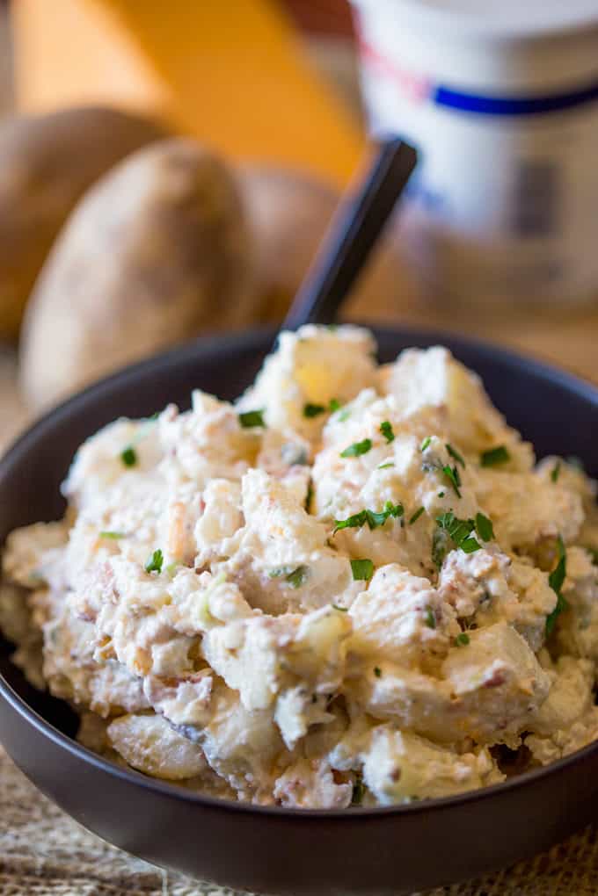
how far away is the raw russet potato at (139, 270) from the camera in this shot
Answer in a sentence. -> The camera is 57.1 cm from the raw russet potato at (139, 270).
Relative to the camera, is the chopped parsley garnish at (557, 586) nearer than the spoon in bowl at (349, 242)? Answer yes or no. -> yes
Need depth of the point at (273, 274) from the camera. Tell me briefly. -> Approximately 63.0 cm.
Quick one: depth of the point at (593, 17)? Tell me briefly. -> 55.2 cm or so.
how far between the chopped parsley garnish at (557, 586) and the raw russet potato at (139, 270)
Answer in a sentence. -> I get 21.1 cm.
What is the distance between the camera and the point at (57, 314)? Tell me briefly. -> Around 57.8 cm.
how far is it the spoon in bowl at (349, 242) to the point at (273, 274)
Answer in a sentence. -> They're about 13.7 cm apart.
